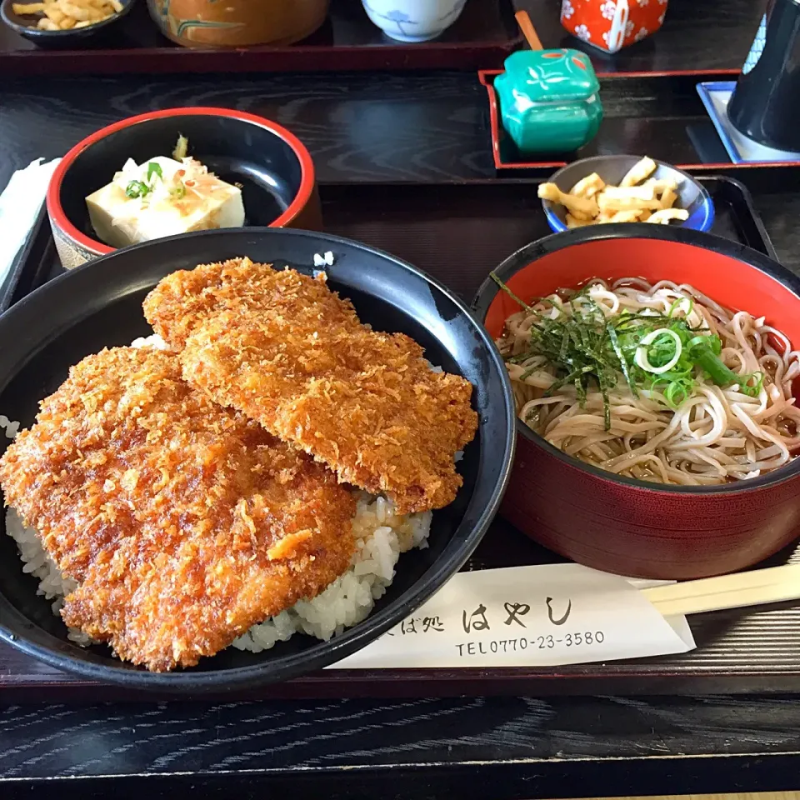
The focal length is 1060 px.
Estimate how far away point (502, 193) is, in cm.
55.8
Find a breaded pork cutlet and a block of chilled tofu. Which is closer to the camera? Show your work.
Breaded pork cutlet: at (319, 376), depth ≈ 39.6 cm
Block of chilled tofu: at (162, 202), depth ≈ 47.8 cm
Compare the depths: 39.6 < 47.8
Closer to the camera: breaded pork cutlet
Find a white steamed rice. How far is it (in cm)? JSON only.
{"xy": [302, 614], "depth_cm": 37.5}
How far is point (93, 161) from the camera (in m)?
0.507
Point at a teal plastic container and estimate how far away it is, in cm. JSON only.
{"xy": [549, 100], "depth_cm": 56.1}
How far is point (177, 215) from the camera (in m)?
0.474
